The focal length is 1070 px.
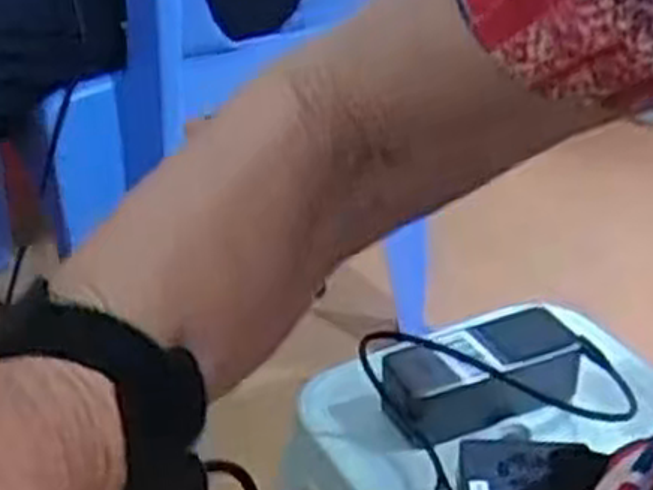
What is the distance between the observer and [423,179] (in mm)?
349

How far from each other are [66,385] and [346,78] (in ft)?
0.45

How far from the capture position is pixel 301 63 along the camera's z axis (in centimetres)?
33.8

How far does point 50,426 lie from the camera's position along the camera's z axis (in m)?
0.24

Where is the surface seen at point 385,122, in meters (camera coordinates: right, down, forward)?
(0.016, -0.036, 0.333)

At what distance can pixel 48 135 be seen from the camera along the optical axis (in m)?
0.84

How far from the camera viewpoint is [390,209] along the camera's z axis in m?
0.36

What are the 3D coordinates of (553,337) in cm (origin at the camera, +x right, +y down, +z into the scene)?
(14.7, 6.3, 74.5)

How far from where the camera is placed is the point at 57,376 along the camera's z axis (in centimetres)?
25.2

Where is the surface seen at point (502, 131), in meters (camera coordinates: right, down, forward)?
(0.051, -0.033, 0.340)

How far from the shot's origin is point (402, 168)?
0.34 metres

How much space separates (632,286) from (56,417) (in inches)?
44.74

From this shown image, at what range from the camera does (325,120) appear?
327 mm

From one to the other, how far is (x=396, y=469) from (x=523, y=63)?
18.17 inches

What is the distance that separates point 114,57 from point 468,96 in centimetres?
55.2

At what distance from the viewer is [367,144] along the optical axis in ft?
1.09
